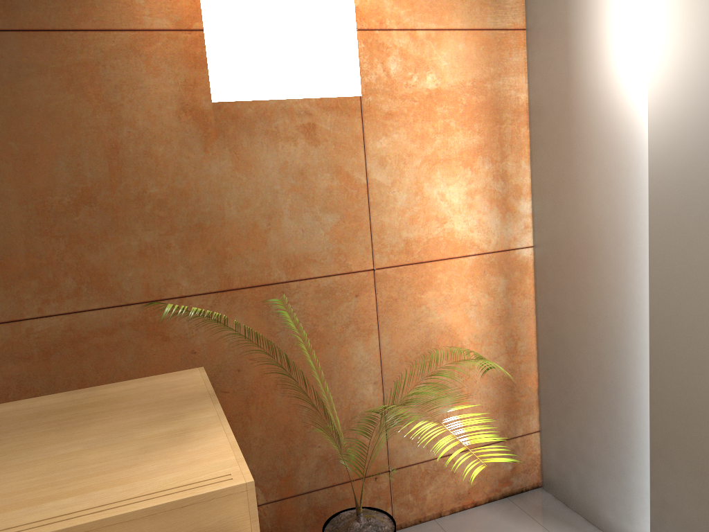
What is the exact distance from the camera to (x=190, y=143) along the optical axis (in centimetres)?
228

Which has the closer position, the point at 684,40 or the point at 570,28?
the point at 684,40

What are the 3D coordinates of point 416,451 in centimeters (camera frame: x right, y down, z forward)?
(28, 84, 278)

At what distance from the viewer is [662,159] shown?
197 cm

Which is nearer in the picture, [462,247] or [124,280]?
[124,280]

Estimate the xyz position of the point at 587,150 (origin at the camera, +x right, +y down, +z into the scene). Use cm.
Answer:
(93, -46, 245)

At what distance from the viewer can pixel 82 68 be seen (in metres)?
2.12

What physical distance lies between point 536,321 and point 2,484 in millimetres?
2247

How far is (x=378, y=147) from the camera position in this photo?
2.54 metres

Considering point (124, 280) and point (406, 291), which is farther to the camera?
point (406, 291)

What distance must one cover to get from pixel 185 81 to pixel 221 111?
16cm

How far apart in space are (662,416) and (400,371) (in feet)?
3.42

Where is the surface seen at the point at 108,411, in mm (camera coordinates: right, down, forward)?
(-804, 474, 2005)

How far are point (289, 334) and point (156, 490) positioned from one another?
43.2 inches

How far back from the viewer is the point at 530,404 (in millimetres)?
2979

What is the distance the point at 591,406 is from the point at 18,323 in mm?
2282

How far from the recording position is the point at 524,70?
2.74 meters

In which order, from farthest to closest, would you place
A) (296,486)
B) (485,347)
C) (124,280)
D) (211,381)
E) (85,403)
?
1. (485,347)
2. (296,486)
3. (211,381)
4. (124,280)
5. (85,403)

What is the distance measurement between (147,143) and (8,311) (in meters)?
0.76

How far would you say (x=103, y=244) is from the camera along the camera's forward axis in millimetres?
2217

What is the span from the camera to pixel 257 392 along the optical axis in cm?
249

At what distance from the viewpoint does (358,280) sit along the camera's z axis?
2.58 m

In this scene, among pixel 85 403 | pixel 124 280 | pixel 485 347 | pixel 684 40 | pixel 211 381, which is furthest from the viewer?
pixel 485 347
